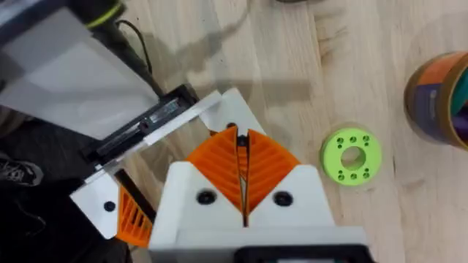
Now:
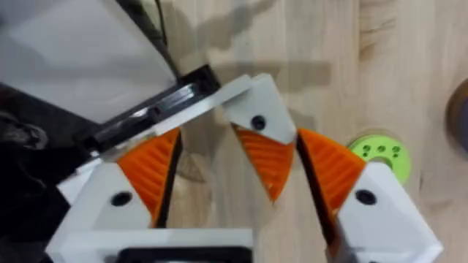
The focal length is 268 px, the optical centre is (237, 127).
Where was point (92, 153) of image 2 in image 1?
[96, 166]
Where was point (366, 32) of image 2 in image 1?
[324, 40]
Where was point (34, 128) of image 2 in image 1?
[29, 164]
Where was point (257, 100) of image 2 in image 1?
[228, 110]
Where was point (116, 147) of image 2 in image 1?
[116, 160]
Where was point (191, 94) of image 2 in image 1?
[173, 109]
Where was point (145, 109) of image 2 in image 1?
[137, 124]
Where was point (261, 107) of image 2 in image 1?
[232, 116]
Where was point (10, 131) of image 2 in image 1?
[6, 171]
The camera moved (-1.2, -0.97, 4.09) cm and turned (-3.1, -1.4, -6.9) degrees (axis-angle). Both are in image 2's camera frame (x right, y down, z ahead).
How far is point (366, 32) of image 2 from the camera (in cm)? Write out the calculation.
Same point in image 1: (324, 40)
Lens distortion: small
With the camera's turn undone = (324, 40) rotated by (3.1, 1.4, 6.9) degrees = (344, 35)
Parallax in x = 344 - 366 = -22 px
Pixels from centre = 344 - 237 = 107 px
Depth = (focal length * move right - pixels from centre * move ahead) / parallax = (268 * (-1.2) - 107 * 4.09) / (-22) = (-321.6 - 437.63) / (-22) = -759.23 / (-22) = 34.5 cm
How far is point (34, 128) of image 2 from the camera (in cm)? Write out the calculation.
Same point in image 1: (29, 164)
Lens distortion: small
With the camera's turn undone = (29, 164) rotated by (3.1, 1.4, 6.9) degrees = (38, 125)
Parallax in x = 38 - 34 = 4 px, too small to triangulate
Depth by eye: about 129.2 cm
